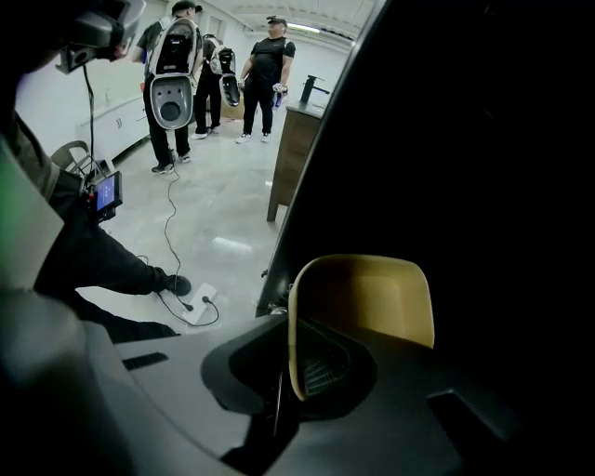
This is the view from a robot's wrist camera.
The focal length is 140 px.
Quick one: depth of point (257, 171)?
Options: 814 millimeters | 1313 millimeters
1313 millimeters
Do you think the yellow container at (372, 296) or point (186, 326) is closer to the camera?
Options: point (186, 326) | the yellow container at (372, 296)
the yellow container at (372, 296)
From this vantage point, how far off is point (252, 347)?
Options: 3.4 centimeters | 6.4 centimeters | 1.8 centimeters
6.4 centimeters
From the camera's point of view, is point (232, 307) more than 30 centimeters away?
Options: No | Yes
Yes
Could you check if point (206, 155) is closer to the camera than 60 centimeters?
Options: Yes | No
No
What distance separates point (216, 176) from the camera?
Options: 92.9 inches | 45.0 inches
45.0 inches
